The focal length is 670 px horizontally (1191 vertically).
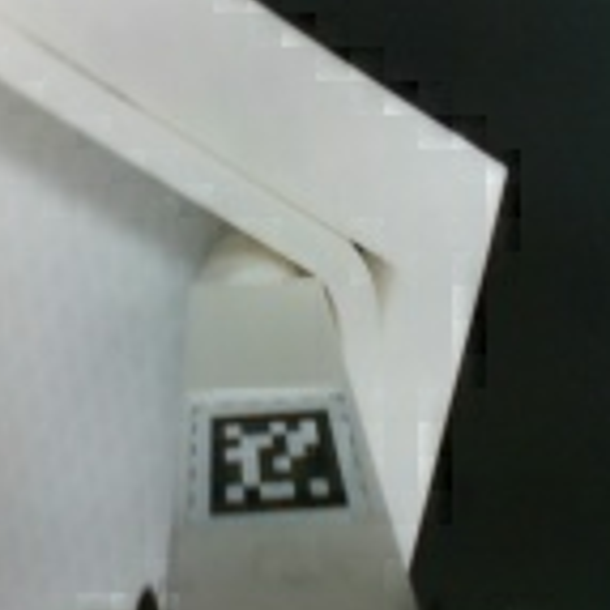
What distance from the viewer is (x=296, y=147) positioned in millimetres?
153

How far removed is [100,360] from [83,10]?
0.196 ft

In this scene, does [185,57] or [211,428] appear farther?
[185,57]

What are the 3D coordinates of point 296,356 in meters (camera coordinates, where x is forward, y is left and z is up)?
(0.109, 0.001, -0.005)

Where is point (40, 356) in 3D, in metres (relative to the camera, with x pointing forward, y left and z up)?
(0.178, 0.072, -0.008)

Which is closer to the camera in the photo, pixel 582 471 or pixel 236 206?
pixel 236 206

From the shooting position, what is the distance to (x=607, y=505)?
21.2cm

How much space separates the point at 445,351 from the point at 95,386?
0.093 meters

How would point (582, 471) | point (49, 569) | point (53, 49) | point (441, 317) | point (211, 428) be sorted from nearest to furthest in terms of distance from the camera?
1. point (211, 428)
2. point (53, 49)
3. point (441, 317)
4. point (49, 569)
5. point (582, 471)

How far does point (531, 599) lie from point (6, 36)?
6.82 inches

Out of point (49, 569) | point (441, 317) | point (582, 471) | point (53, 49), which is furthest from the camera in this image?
point (582, 471)

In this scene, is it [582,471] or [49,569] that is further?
[582,471]

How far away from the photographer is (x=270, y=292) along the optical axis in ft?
0.431

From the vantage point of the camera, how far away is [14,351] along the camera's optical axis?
0.580ft

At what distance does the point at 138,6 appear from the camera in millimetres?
143

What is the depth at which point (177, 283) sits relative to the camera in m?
0.180

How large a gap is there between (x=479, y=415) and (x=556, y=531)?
34mm

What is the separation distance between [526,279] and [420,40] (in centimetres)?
5.0

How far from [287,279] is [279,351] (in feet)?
0.112

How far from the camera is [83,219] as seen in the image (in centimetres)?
17.4

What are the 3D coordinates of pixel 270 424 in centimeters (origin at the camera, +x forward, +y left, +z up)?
(9.8, 0.5, -1.0)

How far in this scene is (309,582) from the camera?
3.17 inches

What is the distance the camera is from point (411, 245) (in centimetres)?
16.1
